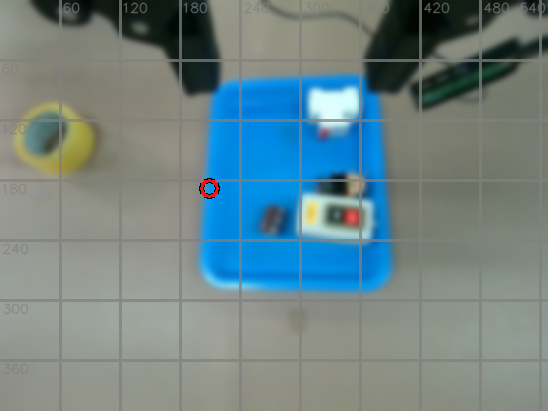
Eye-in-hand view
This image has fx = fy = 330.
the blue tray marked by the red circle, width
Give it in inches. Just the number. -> 10.4
